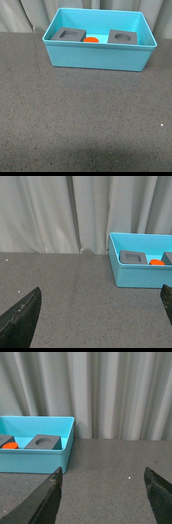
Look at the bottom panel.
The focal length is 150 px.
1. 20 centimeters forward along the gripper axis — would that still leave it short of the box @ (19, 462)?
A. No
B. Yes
B.
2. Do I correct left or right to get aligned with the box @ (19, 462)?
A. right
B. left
B.
